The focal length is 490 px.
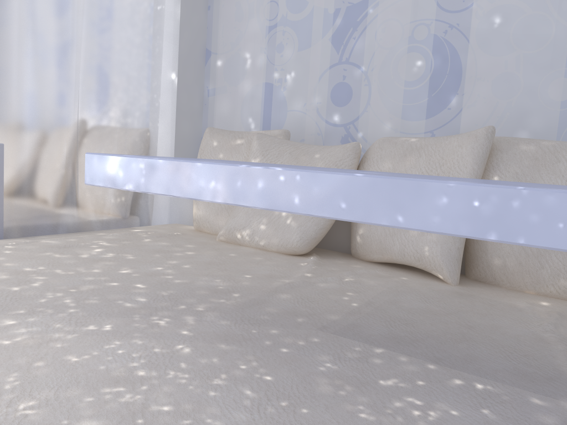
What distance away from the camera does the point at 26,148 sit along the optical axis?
201 cm

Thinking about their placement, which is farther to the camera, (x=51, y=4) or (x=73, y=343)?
(x=51, y=4)

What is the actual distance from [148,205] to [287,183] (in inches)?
76.6

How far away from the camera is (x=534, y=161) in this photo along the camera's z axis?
5.07 ft

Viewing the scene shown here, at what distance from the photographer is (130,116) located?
2.40 m

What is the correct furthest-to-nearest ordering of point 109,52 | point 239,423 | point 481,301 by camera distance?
point 109,52, point 481,301, point 239,423

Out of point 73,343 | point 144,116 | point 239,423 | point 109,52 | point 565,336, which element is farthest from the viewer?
point 144,116

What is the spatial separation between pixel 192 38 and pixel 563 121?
1.80 metres

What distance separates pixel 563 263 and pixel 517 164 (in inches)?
13.2

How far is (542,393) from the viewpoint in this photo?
0.83 m

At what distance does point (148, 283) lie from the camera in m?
1.33

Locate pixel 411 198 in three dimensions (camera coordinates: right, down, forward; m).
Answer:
(0.16, -0.02, 0.62)

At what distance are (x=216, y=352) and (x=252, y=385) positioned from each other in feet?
0.45

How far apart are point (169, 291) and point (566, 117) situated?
4.89 feet

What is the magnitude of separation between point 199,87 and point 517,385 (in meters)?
2.24

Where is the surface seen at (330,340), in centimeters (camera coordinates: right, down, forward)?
(10, 26, 100)

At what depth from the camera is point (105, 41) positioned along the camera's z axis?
223 cm

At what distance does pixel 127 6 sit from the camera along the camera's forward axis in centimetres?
232

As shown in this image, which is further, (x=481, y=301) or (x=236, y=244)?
(x=236, y=244)

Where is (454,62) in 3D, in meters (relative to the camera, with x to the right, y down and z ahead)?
(0.68, -0.59, 1.95)

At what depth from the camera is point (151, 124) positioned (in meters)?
2.51

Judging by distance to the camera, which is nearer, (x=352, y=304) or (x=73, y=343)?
(x=73, y=343)

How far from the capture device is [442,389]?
2.68 ft
